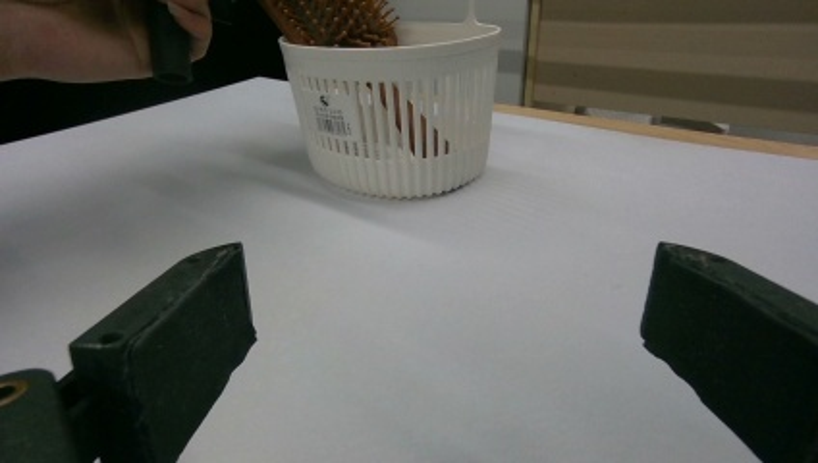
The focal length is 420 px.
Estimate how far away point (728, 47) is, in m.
1.08
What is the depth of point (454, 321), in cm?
19.7
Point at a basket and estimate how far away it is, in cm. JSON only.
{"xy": [396, 103], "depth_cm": 25.9}
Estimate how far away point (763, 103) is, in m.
1.11
